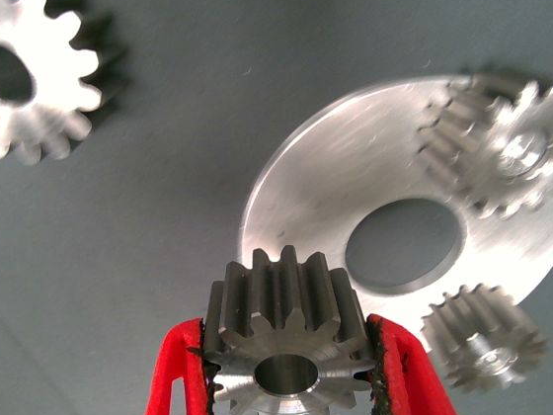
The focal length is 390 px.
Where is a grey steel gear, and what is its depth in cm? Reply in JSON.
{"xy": [287, 343], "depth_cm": 8.3}
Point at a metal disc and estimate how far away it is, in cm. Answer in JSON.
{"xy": [351, 161], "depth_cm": 14.0}
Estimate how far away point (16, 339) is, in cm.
19.4
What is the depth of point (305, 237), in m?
0.157
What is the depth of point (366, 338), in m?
0.084
